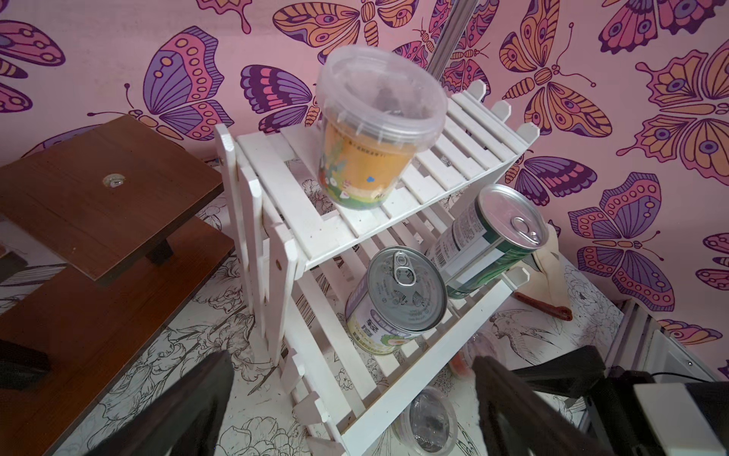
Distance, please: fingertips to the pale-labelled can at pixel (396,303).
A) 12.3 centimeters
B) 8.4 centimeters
A)
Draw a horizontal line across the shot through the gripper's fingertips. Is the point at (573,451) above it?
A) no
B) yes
A)
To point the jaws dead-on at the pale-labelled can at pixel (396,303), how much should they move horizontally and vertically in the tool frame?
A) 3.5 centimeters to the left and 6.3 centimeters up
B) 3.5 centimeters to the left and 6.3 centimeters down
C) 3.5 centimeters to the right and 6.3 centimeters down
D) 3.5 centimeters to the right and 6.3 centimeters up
C)
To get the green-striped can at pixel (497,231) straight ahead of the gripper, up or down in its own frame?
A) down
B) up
A)
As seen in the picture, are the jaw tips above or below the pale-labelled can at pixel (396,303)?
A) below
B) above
A)
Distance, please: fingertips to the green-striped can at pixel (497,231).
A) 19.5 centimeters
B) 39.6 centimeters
A)
